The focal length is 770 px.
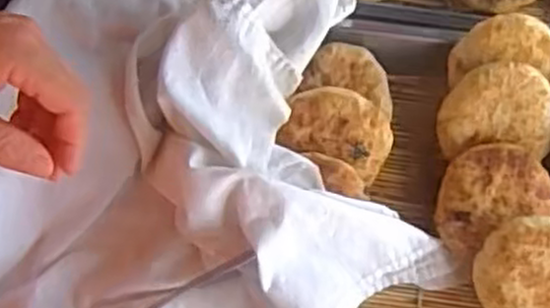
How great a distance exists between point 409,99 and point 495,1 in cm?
11.5

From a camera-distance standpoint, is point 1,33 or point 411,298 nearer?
point 1,33

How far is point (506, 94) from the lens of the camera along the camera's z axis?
59.4 centimetres

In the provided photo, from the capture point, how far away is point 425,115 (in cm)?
63.7

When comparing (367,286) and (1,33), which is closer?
(1,33)

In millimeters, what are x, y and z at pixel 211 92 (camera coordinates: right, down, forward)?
(-48, -47, 589)

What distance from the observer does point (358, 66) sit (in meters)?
0.626

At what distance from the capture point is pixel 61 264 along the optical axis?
59.7 centimetres

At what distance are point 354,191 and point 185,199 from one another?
0.426 ft

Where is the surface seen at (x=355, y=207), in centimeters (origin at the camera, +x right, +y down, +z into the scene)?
(6.1, 4.0, 57.6)

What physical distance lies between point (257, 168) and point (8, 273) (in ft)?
0.671

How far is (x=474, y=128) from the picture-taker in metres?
0.608

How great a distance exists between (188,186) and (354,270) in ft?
0.467

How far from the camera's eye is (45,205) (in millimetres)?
607

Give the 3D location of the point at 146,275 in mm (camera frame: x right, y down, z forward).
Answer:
(-99, 93, 595)

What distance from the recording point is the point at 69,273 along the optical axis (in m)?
0.599

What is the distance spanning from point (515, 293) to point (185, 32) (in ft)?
1.038

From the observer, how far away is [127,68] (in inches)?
24.26

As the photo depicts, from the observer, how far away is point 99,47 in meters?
0.627

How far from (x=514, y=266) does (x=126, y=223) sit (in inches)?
11.84
